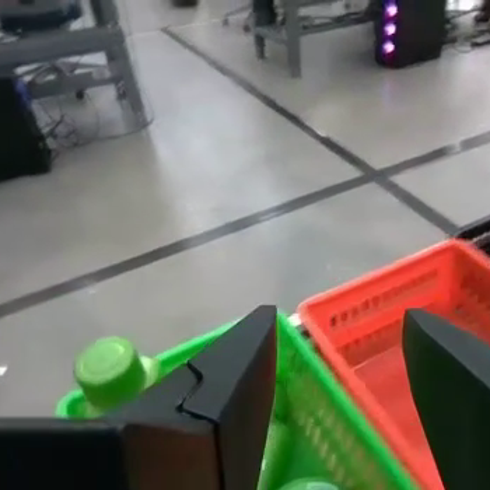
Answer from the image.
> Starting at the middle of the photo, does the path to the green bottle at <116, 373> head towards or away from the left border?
Towards.
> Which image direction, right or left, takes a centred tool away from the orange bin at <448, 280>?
Left.
